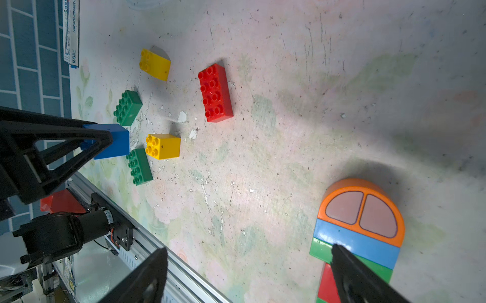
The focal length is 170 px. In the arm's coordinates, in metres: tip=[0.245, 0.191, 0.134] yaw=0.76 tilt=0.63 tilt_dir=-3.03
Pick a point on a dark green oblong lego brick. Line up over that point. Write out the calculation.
Dark green oblong lego brick: pixel (321, 247)
Spot straight below the gripper: (298, 193)
Offset right in the picture ≈ 0.030 m
Offset up in the picture ≈ -0.037 m
Picture right, in the arm's axes = (cos(yaw), sin(yaw)) = (cos(0.76), sin(0.76)) = (0.725, 0.689)
Picture up, in the arm's axes = (-sin(yaw), cos(yaw)) = (-0.689, 0.725)
Move = offset right × picture right + offset up × picture up = 0.030 × (0.725, 0.689) + (-0.037) × (-0.689, 0.725) = (0.047, -0.006) m
New position = tip + move = (0.245, 0.191) + (0.047, -0.006) = (0.292, 0.185) m
Distance to move = √(0.047² + (-0.006)²) = 0.047 m
Lined up before moving (within 0.02 m)? 0.047 ≥ 0.02, so no
